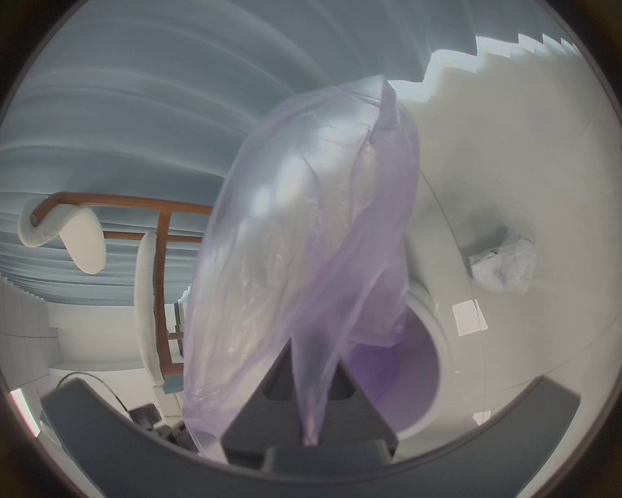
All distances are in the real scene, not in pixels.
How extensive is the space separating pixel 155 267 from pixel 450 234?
62.3cm

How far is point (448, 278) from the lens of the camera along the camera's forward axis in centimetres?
26.3

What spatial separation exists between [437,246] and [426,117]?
306 mm

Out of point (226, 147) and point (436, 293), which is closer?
point (436, 293)

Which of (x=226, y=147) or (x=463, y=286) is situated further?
(x=226, y=147)

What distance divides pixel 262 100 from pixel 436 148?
1.320 feet

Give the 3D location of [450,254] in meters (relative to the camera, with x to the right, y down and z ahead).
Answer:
(0.270, 0.010, 0.265)

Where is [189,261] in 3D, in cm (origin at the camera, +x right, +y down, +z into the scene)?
(-79.3, 7.3, 95.6)

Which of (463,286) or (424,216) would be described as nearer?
(463,286)

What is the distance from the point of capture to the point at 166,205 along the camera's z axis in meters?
0.306

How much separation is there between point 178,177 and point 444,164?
2.341 feet

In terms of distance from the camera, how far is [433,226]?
0.958 ft

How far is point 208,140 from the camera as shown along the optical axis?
358 mm

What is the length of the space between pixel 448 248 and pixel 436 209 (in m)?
0.081

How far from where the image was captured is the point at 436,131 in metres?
0.271

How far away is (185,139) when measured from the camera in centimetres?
31.8

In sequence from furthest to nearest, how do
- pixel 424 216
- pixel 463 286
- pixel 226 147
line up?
pixel 226 147, pixel 424 216, pixel 463 286

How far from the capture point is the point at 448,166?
0.263 metres

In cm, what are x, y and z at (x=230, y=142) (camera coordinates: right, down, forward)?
(-22.4, -30.1, 39.6)

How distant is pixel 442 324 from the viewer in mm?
261

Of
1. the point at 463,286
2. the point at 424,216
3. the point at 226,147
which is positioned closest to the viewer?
the point at 463,286

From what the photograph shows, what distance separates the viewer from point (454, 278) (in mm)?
255

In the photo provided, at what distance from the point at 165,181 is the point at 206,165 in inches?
6.07
